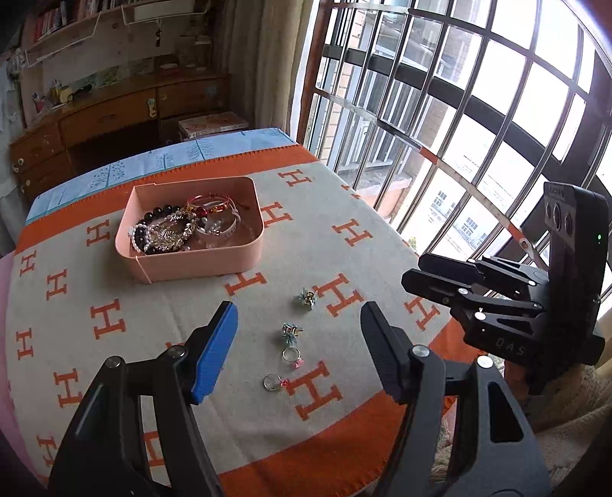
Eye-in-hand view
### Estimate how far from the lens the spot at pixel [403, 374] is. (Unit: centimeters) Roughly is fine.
7 centimetres or so.

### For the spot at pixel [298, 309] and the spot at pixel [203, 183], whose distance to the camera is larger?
It's the spot at pixel [203, 183].

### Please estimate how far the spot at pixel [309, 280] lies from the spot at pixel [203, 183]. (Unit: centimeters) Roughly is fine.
Roughly 19 centimetres in a straight line.

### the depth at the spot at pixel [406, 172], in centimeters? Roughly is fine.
About 63 centimetres from the camera.

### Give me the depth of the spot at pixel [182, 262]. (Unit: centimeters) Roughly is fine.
Roughly 22 centimetres from the viewpoint.

